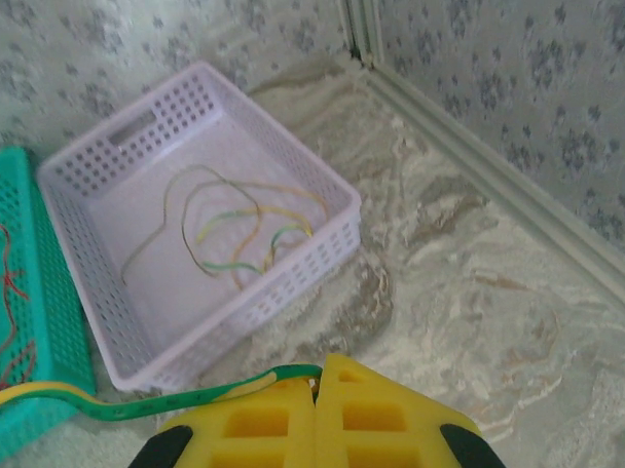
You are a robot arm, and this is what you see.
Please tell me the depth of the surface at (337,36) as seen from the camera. 0.605 meters from the camera.
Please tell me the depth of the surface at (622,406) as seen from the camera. 0.297 meters from the camera.
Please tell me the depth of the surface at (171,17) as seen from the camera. 0.479 meters from the camera.
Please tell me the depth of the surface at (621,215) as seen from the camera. 0.372 meters from the camera.
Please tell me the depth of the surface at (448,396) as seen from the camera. 0.328 meters from the camera.
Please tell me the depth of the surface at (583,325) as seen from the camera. 0.330 meters from the camera.
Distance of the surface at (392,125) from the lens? The surface at (392,125) sits about 0.494 meters away.
